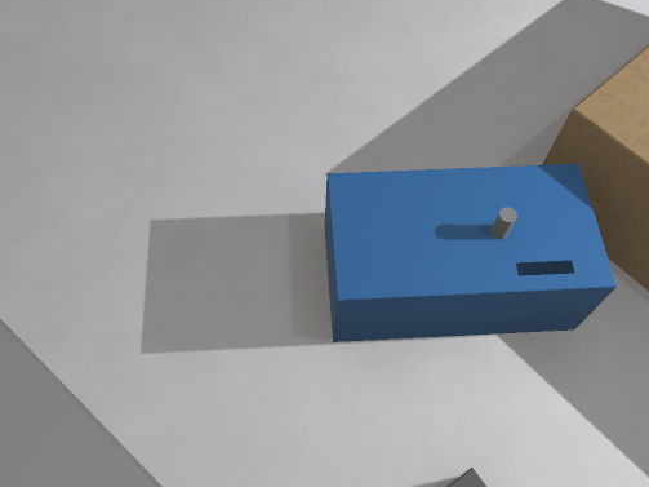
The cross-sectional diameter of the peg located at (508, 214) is 0.8 centimeters.
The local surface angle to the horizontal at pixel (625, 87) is 0 degrees.
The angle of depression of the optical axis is 61 degrees.
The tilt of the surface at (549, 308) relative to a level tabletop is 90 degrees.
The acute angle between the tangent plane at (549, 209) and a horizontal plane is 0 degrees.
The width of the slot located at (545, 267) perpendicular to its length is 0.7 centimeters.
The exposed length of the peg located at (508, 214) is 1.6 centimeters.
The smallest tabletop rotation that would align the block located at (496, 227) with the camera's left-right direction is 4 degrees.
